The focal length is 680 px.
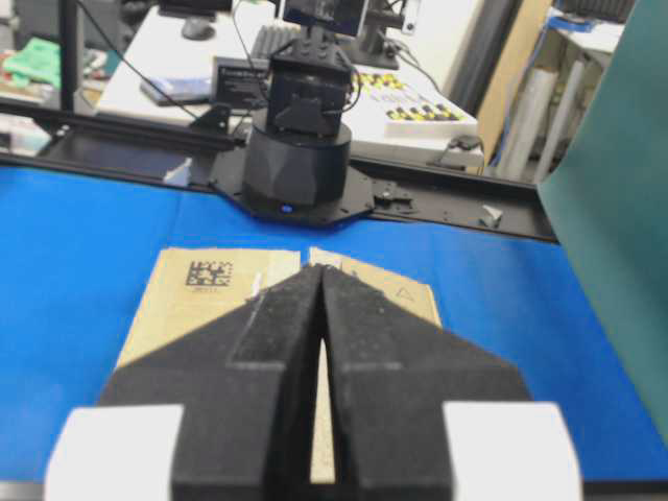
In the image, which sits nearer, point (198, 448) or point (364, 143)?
point (198, 448)

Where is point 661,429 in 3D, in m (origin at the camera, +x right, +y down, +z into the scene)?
(0.294, 0.150, 0.601)

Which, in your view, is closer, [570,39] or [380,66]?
[380,66]

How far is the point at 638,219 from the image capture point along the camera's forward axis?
727 millimetres

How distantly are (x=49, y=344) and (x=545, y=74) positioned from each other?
2646 millimetres

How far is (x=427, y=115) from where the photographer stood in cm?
129.2

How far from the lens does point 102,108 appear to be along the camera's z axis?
41.73 inches

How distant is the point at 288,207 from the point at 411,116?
56.4 centimetres

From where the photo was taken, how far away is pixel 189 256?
495 millimetres

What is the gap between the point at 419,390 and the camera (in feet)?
0.233

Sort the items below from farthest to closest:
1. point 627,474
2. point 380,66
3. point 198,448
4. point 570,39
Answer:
point 570,39 → point 380,66 → point 627,474 → point 198,448

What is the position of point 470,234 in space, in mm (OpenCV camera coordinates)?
(175, -32, 847)

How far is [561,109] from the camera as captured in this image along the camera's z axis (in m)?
2.832

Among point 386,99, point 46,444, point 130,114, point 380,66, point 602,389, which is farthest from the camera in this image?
point 380,66

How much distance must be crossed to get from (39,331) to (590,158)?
677 millimetres

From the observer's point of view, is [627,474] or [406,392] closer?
[406,392]

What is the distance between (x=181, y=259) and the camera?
0.491 meters

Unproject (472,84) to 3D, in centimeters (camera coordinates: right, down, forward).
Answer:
(47.1, -58.4, 224.8)

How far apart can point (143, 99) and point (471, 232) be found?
1.971 ft

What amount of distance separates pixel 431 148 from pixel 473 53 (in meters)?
1.138

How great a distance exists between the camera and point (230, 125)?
43.10 inches

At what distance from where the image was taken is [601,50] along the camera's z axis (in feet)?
8.288

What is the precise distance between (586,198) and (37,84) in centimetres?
239.6
